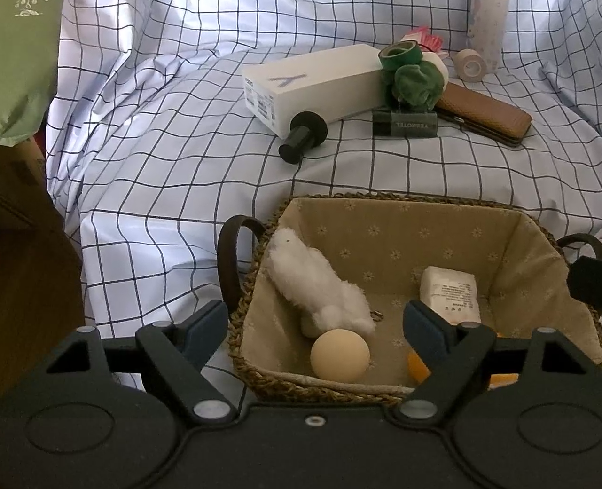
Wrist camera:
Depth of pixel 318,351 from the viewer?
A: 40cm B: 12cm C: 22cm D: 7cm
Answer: C
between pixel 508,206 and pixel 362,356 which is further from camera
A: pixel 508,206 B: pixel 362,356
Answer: A
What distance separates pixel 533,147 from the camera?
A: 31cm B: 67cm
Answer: A
